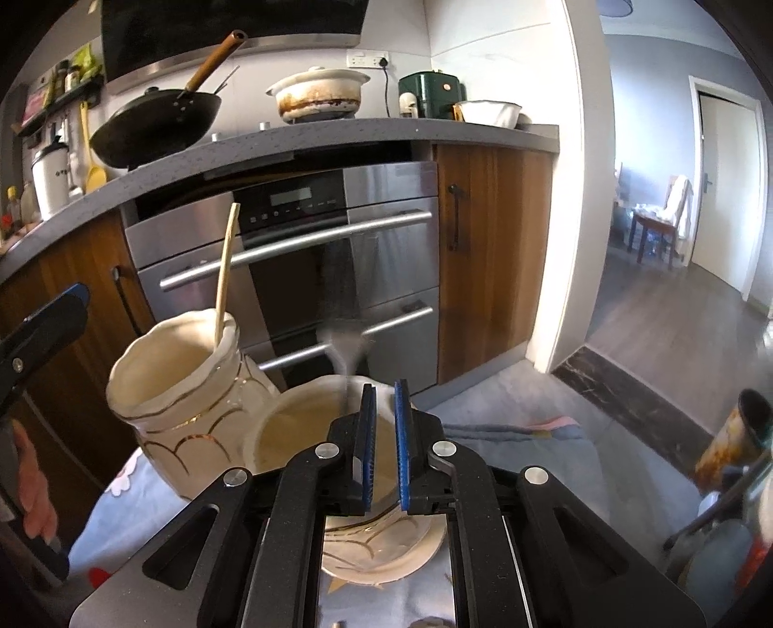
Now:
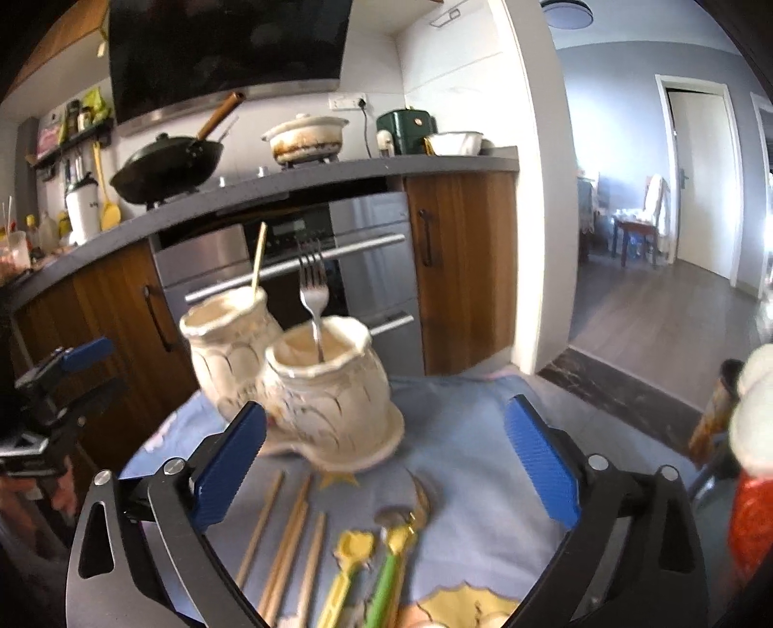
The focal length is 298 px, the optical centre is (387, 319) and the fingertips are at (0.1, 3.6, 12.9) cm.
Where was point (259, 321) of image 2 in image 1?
[226, 387]
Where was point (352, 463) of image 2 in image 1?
[373, 575]
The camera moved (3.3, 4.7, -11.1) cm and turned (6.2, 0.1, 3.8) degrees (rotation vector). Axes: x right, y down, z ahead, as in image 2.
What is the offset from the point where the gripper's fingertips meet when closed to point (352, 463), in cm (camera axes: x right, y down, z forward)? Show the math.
In image 1: (373, 575)
Lens distortion: too large to triangulate
Estimated depth ≈ 22.5 cm
Right of the camera ≈ -2.9 cm
Down from the camera ≈ 11.9 cm
From the fingertips = (right, down, depth) − fingertips = (-2.9, 11.9, 22.5) − (0.1, 3.6, 12.9) = (-3.0, 8.3, 9.6) cm
Would closing now pinch that exact spot? no
